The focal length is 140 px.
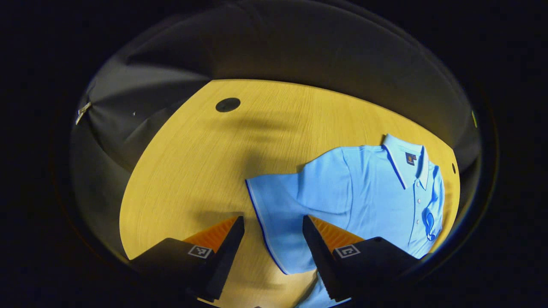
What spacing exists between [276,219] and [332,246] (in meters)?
0.084

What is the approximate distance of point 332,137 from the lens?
0.215 meters

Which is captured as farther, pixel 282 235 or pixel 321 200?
pixel 321 200

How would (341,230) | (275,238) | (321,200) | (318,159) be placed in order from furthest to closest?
(318,159) → (321,200) → (275,238) → (341,230)

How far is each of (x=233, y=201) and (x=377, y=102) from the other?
1.324ft

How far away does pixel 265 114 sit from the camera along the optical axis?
246mm

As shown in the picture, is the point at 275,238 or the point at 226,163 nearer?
the point at 275,238

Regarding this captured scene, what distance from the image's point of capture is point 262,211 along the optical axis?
153 millimetres

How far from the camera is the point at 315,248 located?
0.294ft

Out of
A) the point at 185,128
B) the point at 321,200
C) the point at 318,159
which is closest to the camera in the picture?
the point at 321,200

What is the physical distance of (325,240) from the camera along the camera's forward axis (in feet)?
0.280

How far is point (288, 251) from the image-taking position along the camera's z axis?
0.125m

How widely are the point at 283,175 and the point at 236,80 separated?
0.319m

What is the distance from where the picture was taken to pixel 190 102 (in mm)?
277

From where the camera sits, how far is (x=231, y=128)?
0.750 feet

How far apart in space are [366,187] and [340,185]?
45mm

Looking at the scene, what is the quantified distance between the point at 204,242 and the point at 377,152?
0.916 feet

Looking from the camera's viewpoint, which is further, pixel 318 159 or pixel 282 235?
pixel 318 159

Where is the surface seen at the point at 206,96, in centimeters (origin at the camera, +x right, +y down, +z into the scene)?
(-16.9, -17.3, 28.5)

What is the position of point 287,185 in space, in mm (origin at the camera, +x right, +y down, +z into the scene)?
(18, 42, 172)

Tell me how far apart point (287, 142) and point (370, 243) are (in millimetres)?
186

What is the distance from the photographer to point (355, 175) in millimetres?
176

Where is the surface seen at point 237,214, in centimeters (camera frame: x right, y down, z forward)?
(-4.5, 8.2, 15.5)
